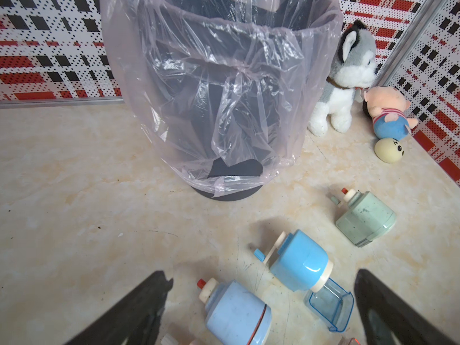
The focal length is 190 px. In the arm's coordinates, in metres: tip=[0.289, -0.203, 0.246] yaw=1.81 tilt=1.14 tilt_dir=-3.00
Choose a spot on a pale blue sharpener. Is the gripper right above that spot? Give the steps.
Pale blue sharpener: at (237, 310)
Where the gripper would land: (231, 309)
Gap right in the picture ≈ 0.006 m
Gap up in the picture ≈ 0.000 m
Picture right, in the arm's axes = (cos(yaw), sin(yaw)) = (cos(1.81), sin(1.81)) = (-0.237, 0.972)
Picture up, in the arm's axes = (-sin(yaw), cos(yaw)) = (-0.972, -0.237)
Move = gap right × picture right + gap up × picture up = 0.006 × (-0.237, 0.972) + 0.000 × (-0.972, -0.237) = (-0.001, 0.006) m
Target = tip + move = (0.289, -0.203) + (-0.001, 0.006) = (0.288, -0.197) m
Length of the move = √((-0.001)² + 0.006²) = 0.006 m
Lined up (within 0.02 m)? 0.006 < 0.02, so yes
